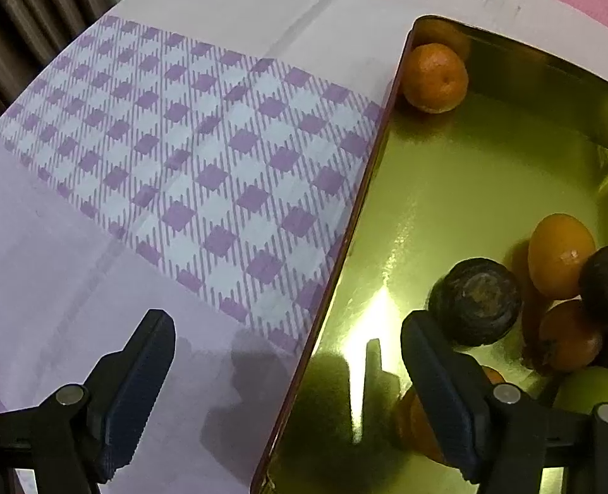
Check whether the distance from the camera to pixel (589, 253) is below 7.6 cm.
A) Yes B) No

B

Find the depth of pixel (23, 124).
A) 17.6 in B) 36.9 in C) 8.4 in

C

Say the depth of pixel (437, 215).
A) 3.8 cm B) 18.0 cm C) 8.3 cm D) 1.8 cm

B

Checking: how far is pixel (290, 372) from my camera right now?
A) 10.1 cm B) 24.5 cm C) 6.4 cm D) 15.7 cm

D

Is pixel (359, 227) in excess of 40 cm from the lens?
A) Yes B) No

B

